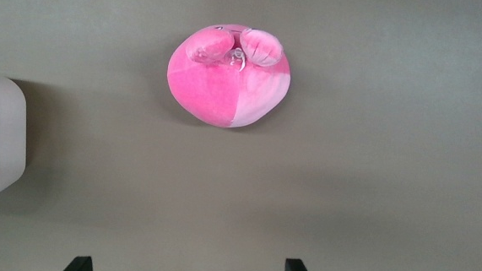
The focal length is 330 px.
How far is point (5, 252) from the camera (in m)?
0.648
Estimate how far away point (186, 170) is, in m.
0.608
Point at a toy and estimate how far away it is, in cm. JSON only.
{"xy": [230, 73], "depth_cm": 42.4}
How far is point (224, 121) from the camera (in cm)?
47.5
